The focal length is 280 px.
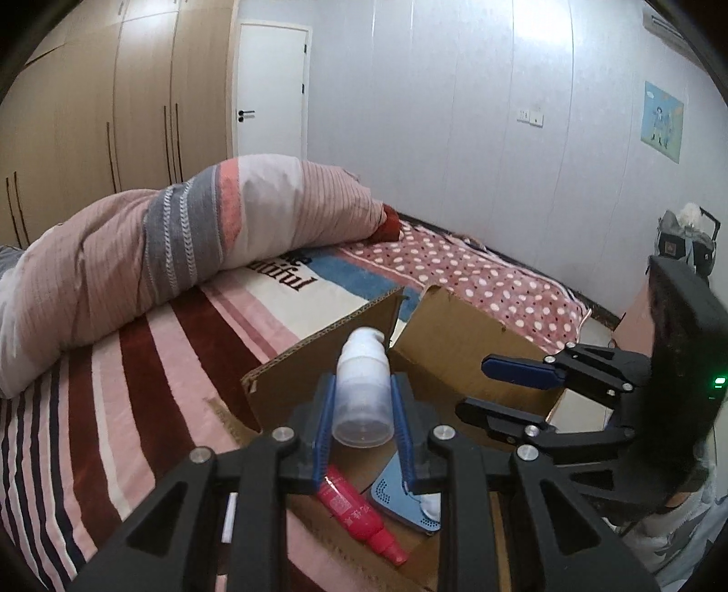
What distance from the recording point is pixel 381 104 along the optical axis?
180.0cm

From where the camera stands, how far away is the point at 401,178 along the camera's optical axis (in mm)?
2036

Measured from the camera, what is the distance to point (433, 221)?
2.02m

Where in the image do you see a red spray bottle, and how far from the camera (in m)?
[360, 519], 0.187 m

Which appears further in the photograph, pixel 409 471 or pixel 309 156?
pixel 309 156

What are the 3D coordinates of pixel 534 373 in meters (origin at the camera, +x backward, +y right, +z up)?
(-0.153, 0.112, -0.043)

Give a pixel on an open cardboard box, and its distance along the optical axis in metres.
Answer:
[460,328], 0.223 metres

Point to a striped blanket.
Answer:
(114, 387)

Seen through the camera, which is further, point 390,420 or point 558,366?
point 558,366

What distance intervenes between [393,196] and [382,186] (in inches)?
5.30

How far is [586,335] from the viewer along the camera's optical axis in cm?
121.0

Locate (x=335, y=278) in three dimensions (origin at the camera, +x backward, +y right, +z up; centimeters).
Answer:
(-54.8, -5.4, 5.8)

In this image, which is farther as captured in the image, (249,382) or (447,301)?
(447,301)

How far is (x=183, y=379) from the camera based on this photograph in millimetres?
324

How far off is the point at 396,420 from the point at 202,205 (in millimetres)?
481

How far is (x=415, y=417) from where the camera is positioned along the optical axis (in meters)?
0.09

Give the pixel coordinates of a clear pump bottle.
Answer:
(363, 392)

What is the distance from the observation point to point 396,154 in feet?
6.42

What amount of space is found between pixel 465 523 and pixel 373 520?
0.20 metres

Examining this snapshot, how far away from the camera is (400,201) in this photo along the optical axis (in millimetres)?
2158

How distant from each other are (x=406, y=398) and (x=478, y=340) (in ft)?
0.46
